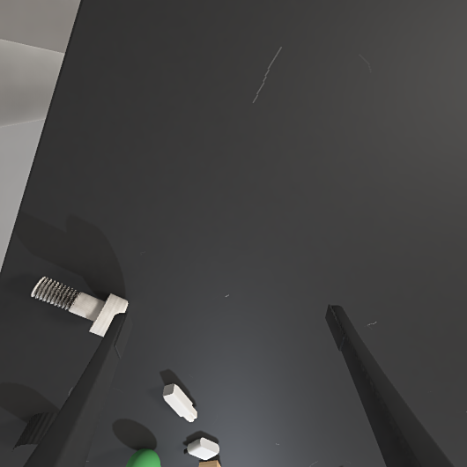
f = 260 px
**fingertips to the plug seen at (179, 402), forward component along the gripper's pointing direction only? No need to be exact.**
About 56 mm along the axis.

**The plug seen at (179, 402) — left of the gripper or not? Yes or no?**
Yes.

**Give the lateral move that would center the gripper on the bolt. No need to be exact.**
105 mm to the left.

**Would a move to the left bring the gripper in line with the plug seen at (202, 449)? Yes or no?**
Yes.

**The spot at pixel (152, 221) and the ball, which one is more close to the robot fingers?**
The answer is the spot at pixel (152, 221).

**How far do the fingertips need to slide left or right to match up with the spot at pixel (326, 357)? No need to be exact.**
Roughly 98 mm to the right.

